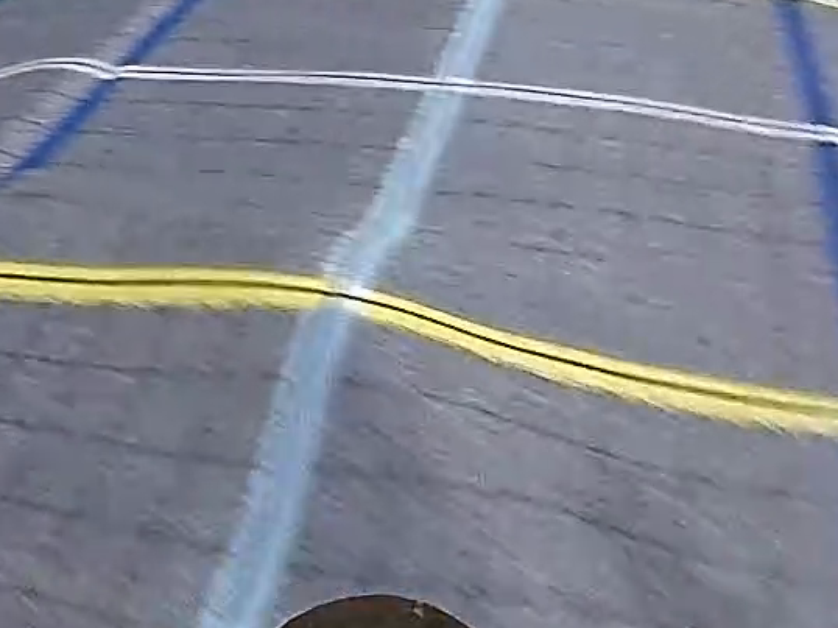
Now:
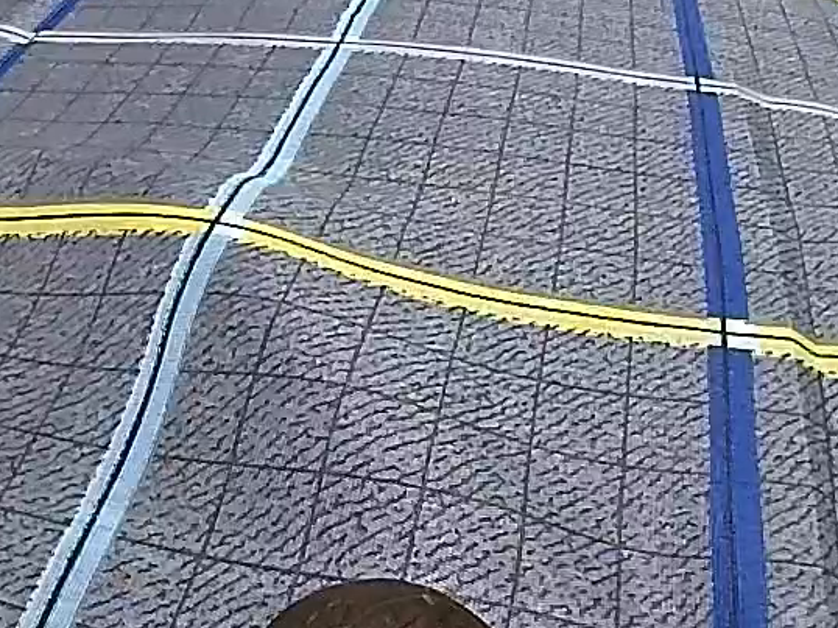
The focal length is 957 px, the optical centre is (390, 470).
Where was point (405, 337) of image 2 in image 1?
[548, 429]
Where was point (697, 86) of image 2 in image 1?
[823, 136]
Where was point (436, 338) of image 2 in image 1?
[580, 430]
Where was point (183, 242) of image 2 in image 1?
[299, 316]
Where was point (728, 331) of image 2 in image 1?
out of view
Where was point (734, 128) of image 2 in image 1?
out of view
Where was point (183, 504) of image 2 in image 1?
hidden
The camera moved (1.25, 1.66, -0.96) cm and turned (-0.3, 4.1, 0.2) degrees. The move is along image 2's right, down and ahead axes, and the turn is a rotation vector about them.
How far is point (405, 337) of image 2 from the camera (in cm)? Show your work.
In image 1: (548, 429)
Lens distortion: small
With the camera's turn undone = (548, 429) rotated by (0.3, -4.1, -0.2) degrees = (478, 424)
Parallax in y = 424 - 337 = 87 px
Pixels from centre = 424 - 470 = -46 px
Depth = (focal length · move down - pixels from centre · move ahead) / parallax = (957 · 1.66 - (-46) · (-0.96)) / 87 = (1588.62 - 44.16) / 87 = 1544.46 / 87 = 17.8 cm
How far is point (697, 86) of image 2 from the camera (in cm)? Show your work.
In image 1: (823, 136)
Lens distortion: too large to triangulate
Estimated depth ≈ 24.2 cm
